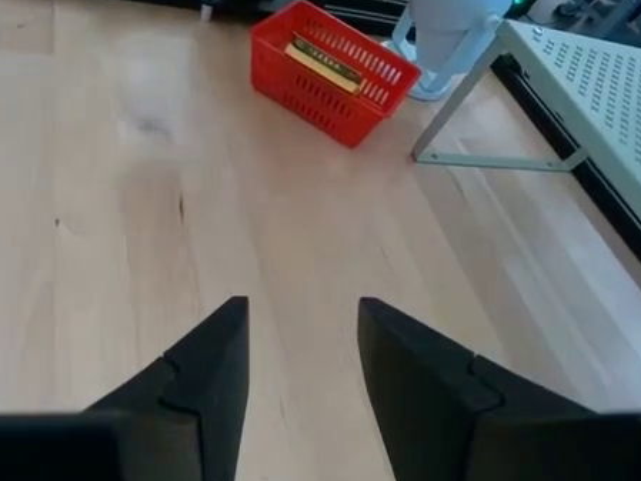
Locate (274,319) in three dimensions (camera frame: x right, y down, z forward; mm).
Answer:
(-33, 55, 324)

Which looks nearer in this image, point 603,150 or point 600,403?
point 603,150

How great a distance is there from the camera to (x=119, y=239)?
0.311 meters

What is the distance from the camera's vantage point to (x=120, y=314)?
11.09 inches

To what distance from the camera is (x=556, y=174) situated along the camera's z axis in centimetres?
57.8

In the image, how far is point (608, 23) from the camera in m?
3.105

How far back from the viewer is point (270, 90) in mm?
457

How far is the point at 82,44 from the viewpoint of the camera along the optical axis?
0.411 m

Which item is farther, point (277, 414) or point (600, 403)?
point (600, 403)

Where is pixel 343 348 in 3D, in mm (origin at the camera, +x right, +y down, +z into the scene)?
(15, 77, 331)

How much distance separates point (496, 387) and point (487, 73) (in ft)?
2.271

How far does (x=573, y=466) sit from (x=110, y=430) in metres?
0.042

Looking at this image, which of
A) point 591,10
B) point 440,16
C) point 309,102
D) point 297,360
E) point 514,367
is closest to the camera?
point 297,360

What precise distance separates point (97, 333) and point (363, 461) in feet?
0.597

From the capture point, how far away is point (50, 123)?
1.135 feet

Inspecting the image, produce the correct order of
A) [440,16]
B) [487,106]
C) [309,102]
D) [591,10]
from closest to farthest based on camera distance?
1. [309,102]
2. [440,16]
3. [487,106]
4. [591,10]

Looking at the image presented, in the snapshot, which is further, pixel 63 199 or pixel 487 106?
pixel 487 106

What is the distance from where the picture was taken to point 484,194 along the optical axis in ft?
1.646

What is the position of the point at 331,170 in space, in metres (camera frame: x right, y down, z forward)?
(0.009, -0.065, 0.437)

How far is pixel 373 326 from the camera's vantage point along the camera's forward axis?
0.317 ft

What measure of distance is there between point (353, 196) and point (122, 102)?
22.2 cm

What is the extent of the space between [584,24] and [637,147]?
355.3 centimetres

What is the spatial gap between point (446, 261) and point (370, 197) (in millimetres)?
87
